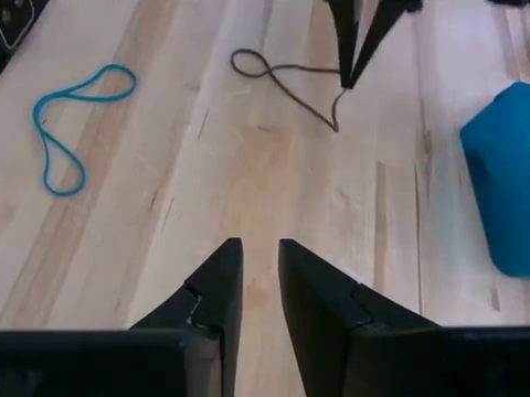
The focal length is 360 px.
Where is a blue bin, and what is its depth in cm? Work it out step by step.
Pixel: (502, 175)
Opposite edges: (525, 84), (525, 277)
Span in pixels = 277 − 84 = 193 px
Real span ≈ 18.6 cm
Distance from the camera = focal length × real span / span in pixels = 360 × 18.6 / 193 = 34.7 cm
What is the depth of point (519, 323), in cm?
31.8
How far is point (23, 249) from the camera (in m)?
0.221
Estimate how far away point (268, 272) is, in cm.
26.5
